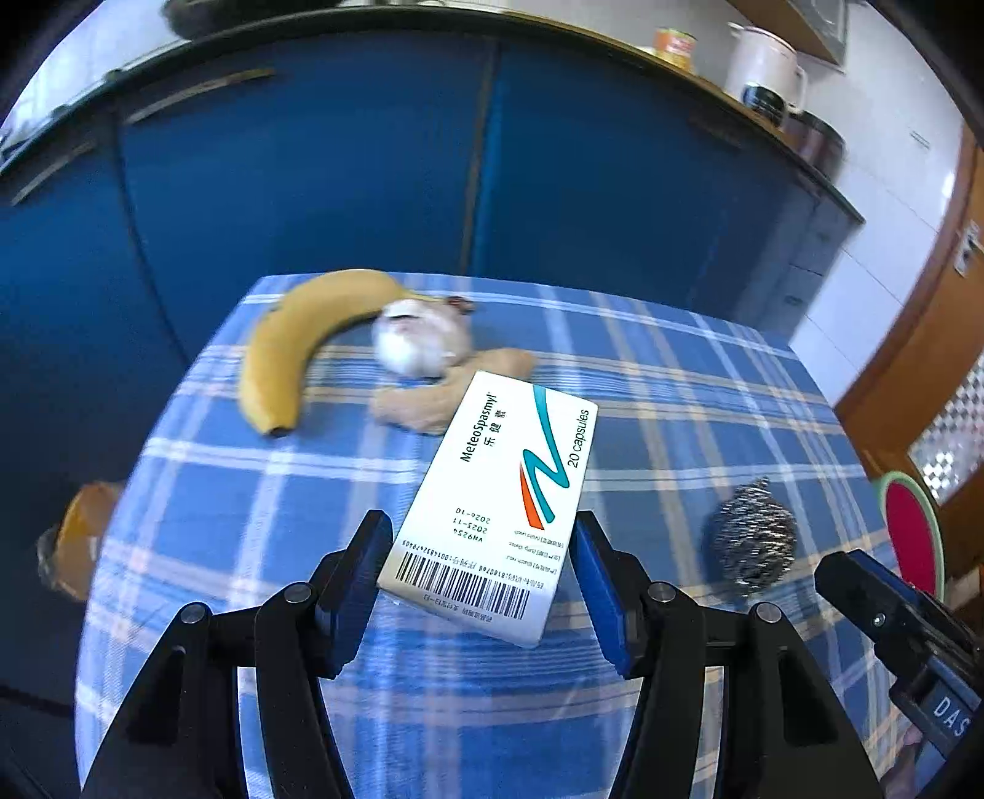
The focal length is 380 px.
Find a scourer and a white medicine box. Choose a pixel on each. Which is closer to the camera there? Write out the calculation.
Scourer: pixel (749, 539), depth ≈ 13.3 cm
White medicine box: pixel (498, 510), depth ≈ 11.1 cm
Compare the depths: 11.1 < 13.3
Closer to the camera: white medicine box
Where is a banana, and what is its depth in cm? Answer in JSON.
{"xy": [289, 350], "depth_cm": 18.8}
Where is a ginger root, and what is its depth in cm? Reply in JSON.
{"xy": [423, 405], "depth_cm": 18.2}
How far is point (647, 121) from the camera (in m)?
0.34
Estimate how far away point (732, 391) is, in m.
0.24
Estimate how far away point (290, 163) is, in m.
0.27
